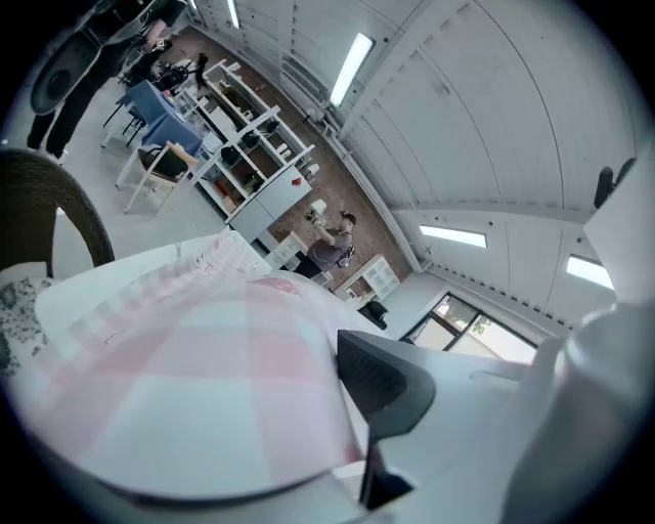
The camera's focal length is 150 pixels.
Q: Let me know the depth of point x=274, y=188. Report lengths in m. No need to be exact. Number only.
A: 2.3
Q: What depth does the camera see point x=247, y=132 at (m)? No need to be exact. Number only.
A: 2.0
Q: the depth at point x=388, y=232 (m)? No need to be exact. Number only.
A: 3.7
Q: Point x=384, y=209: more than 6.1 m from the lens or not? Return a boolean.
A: False
